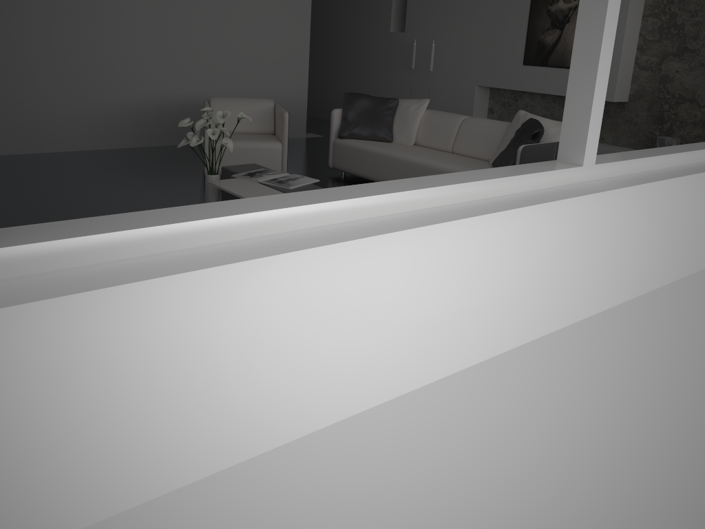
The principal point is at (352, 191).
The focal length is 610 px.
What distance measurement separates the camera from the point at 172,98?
7.04 metres

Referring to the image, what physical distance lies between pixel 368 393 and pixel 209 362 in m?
0.71

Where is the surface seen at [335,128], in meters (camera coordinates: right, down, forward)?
(-0.17, -0.63, 6.03)

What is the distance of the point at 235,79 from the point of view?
7.48 meters

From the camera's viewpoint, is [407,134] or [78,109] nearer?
[407,134]

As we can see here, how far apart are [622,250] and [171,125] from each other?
17.6 feet

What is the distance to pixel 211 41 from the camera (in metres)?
7.17

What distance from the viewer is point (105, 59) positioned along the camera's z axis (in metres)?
6.49

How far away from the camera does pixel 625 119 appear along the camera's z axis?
255 inches

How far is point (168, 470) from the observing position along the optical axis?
5.80ft

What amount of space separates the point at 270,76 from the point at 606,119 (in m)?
4.06

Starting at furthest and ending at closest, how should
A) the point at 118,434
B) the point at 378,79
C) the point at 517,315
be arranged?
the point at 378,79, the point at 517,315, the point at 118,434

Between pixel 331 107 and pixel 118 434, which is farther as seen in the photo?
pixel 331 107

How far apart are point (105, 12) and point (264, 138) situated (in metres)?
2.33

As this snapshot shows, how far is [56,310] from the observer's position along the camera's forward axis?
147 cm

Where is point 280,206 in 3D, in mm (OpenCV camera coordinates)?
(-171, 35, 1441)

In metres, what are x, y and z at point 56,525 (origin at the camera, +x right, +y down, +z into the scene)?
(-0.78, 0.88, 1.59)

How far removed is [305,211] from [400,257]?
79 cm

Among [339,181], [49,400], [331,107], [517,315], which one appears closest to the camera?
[49,400]

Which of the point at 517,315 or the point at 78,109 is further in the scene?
the point at 78,109

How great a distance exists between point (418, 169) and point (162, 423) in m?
3.74

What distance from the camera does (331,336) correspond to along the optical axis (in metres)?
2.05

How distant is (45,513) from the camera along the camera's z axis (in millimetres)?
1565
